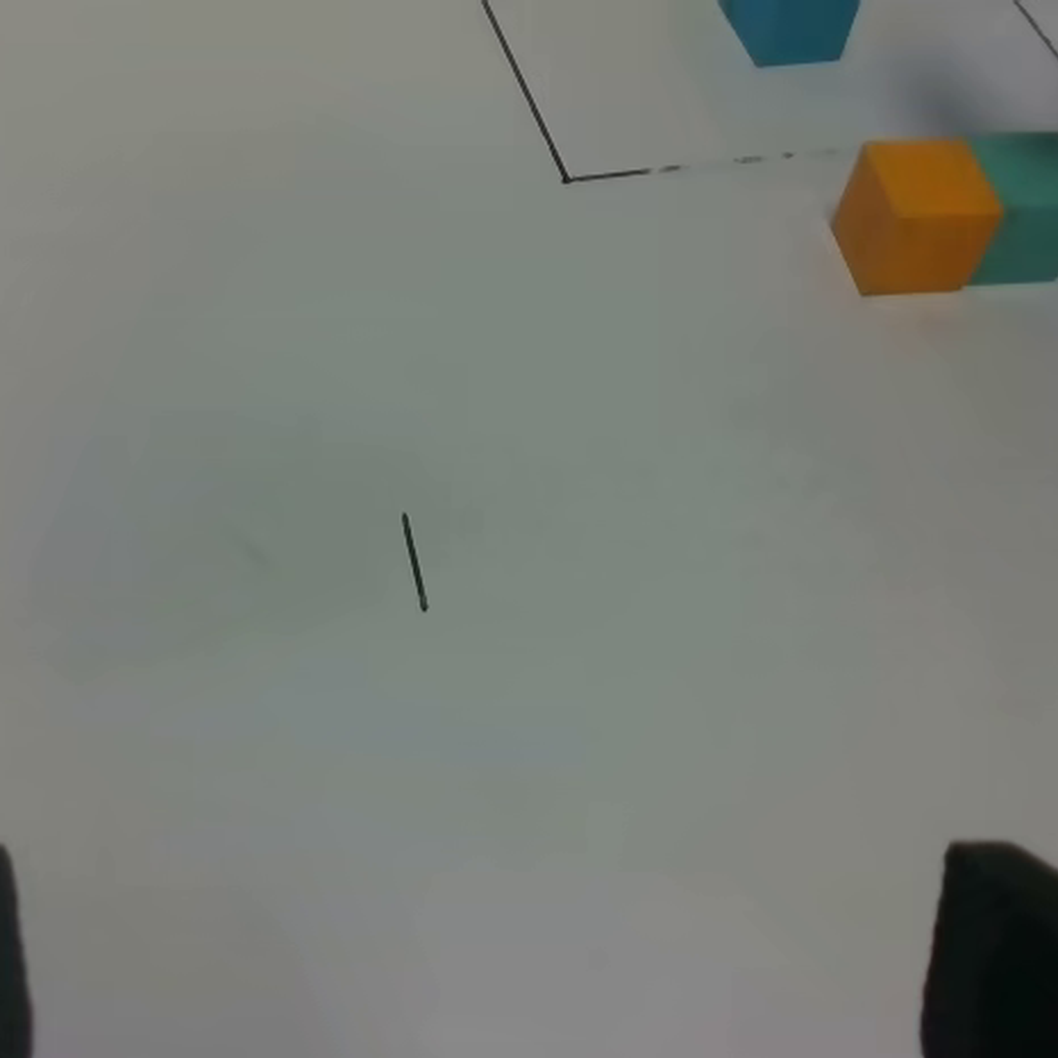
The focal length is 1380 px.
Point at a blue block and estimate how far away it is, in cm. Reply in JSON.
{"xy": [782, 32], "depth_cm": 57.9}
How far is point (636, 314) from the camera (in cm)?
50.4
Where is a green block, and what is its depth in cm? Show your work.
Location: (1047, 198)
Edges: (1033, 132), (1035, 280)
Apparent span = sqrt((1035 - 1033)^2 + (280 - 132)^2) = 148 px
Real span: about 5.4 cm
Distance = focal length * real span / apparent span = 1380 * 5.4 / 148 = 50.4 cm
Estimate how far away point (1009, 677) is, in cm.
42.4
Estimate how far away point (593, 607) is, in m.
0.43
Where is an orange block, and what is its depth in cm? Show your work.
Location: (918, 216)
Edges: (834, 217), (1002, 217)
Apparent span = 1002 - 834 = 168 px
Real span: about 6.3 cm
Distance = focal length * real span / apparent span = 1380 * 6.3 / 168 = 51.8 cm
